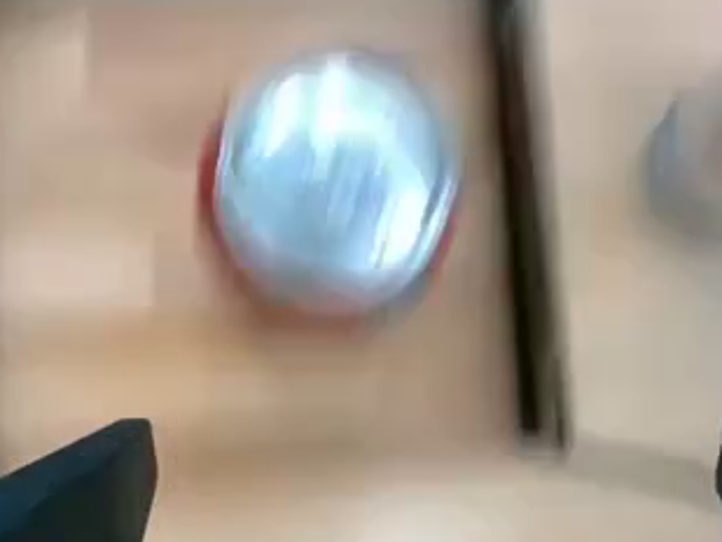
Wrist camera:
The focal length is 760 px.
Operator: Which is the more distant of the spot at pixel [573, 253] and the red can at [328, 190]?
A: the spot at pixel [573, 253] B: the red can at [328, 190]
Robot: A
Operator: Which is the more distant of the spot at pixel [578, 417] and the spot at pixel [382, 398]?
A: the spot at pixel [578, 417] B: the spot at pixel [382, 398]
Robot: B
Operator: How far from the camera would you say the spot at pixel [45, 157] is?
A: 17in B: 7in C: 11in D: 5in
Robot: C
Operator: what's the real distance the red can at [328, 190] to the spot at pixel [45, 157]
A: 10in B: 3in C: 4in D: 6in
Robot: D
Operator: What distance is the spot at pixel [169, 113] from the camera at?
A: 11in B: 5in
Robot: A
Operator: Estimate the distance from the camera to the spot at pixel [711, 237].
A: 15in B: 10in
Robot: B
